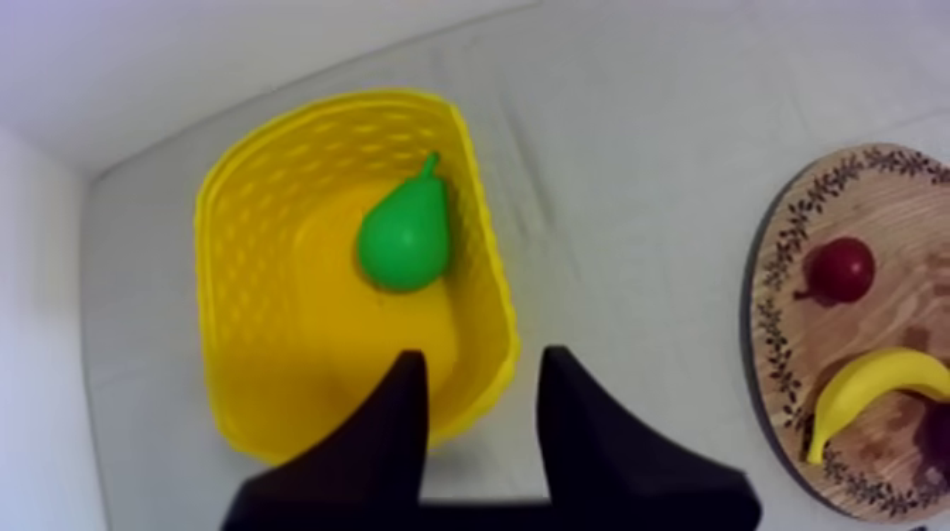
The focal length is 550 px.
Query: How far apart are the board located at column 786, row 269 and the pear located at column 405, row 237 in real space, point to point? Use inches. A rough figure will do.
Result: 11
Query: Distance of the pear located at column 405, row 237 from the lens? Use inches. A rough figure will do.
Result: 14
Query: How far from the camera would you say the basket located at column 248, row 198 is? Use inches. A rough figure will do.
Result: 14
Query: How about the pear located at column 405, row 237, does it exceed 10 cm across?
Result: no
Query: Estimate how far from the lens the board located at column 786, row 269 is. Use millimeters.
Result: 365
